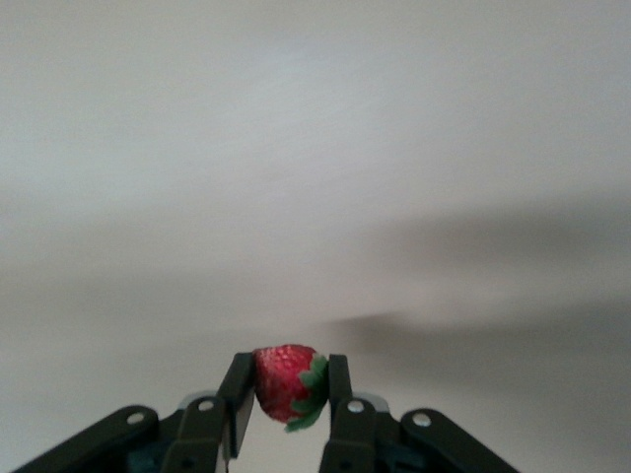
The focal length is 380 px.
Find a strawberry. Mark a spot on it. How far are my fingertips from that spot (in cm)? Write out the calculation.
Where the fingertips would meet: pixel (292, 376), depth: about 16.4 cm
Strawberry: pixel (287, 380), depth: about 13.6 cm
Forward = object depth - fingertip depth = 13.6 - 16.4 = -2.8 cm
Right of the fingertips: about 0.0 cm
Down from the fingertips: about -0.9 cm
Distance = sqrt(forward^2 + right^2 + down^2) = sqrt((-2.8)^2 + 0.0^2 + (-0.9)^2) = 2.9 cm
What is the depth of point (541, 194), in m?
0.18
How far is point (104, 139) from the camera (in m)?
0.25
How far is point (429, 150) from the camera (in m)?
0.19
